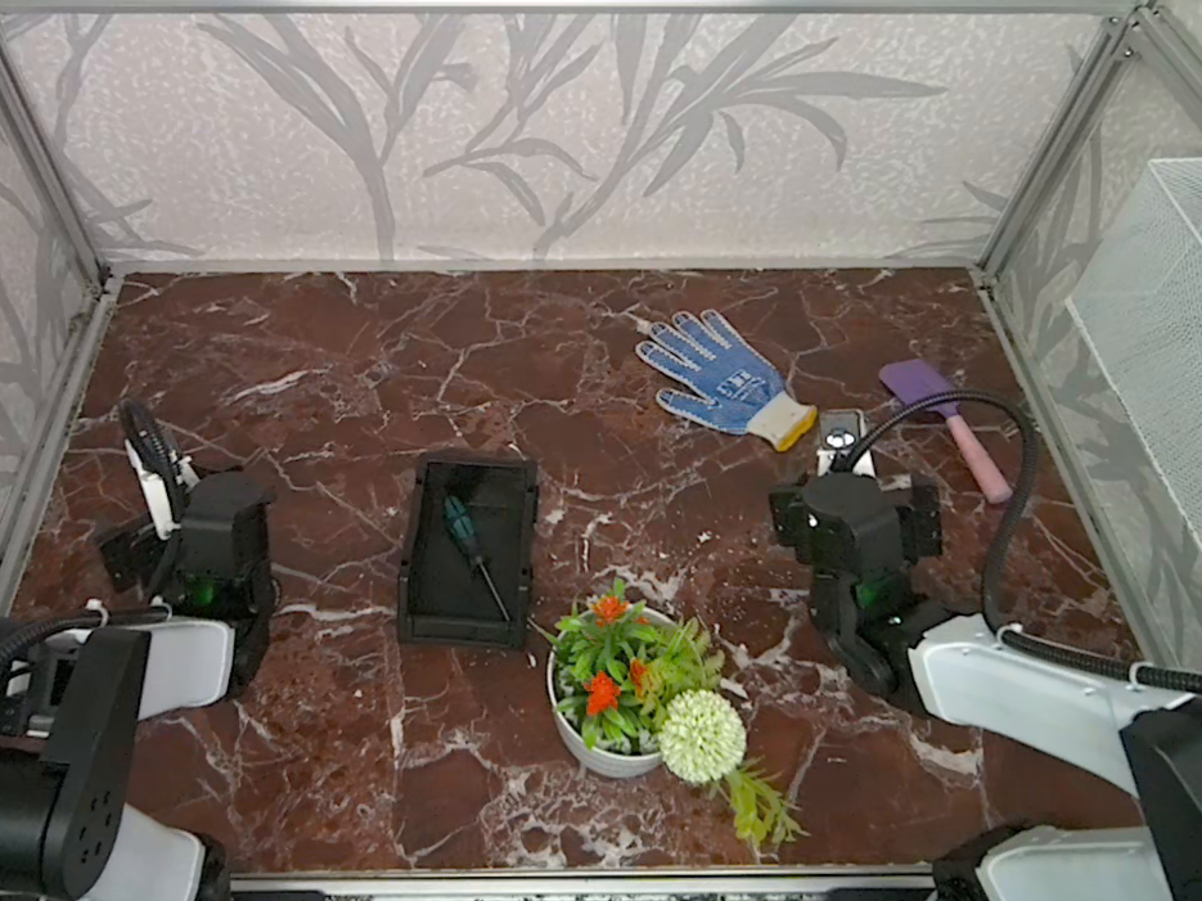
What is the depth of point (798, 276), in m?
1.242
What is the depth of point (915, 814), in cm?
81.8
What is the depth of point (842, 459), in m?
0.770
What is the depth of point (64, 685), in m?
0.512
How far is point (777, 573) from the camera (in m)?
0.967
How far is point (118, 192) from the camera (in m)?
1.184
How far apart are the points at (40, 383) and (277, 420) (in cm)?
32.3
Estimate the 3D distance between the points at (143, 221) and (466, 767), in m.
0.784
